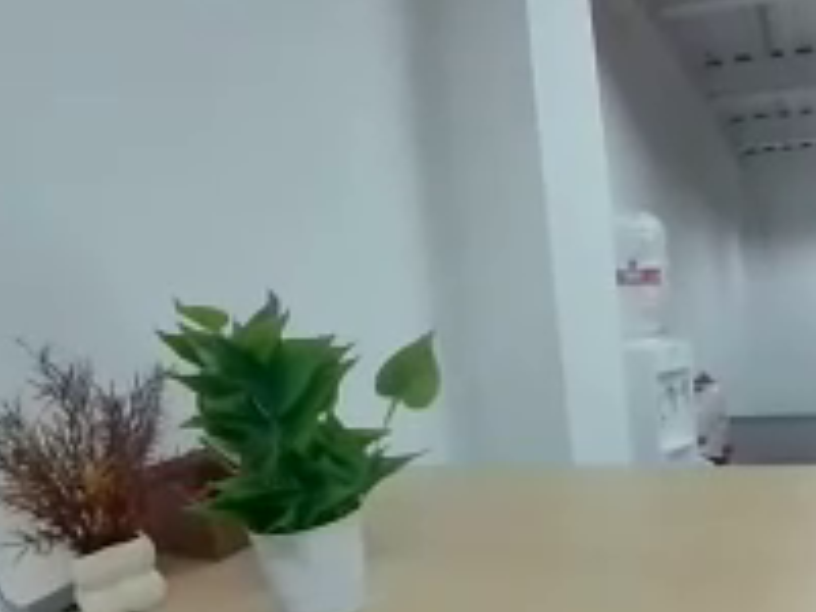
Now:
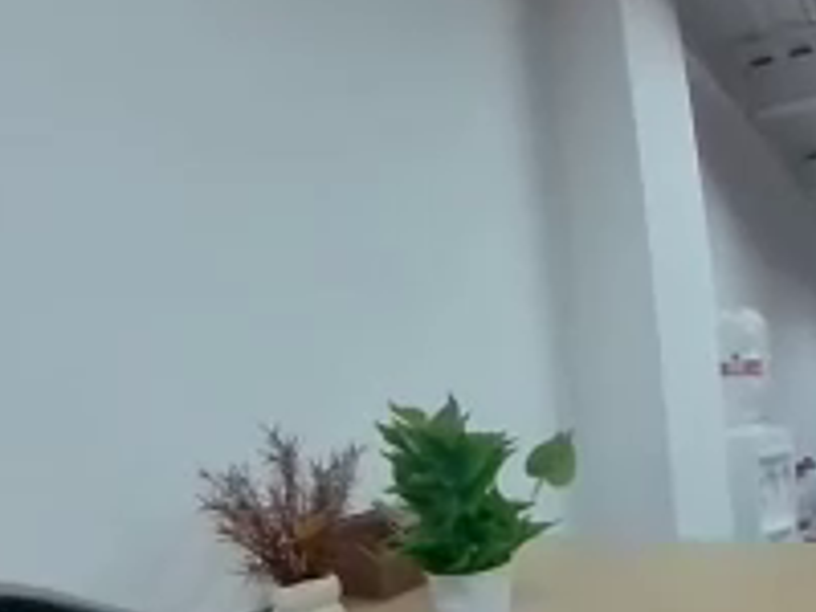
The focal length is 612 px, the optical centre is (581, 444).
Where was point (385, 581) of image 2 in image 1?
[217, 537]
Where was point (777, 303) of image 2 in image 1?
[673, 211]
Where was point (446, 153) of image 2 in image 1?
[298, 18]
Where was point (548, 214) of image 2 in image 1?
[422, 97]
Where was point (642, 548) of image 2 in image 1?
[533, 478]
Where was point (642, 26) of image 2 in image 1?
out of view
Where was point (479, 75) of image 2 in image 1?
out of view
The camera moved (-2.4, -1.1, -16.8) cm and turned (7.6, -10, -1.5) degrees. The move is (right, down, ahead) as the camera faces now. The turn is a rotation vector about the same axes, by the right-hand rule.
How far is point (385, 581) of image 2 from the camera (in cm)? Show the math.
Match in image 1: (217, 537)
Lens distortion: too large to triangulate
Depth by eye ≈ 90.8 cm
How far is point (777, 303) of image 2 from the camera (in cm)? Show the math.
Match in image 1: (673, 211)
Lens distortion: too large to triangulate
Depth by eye ≈ 389.2 cm
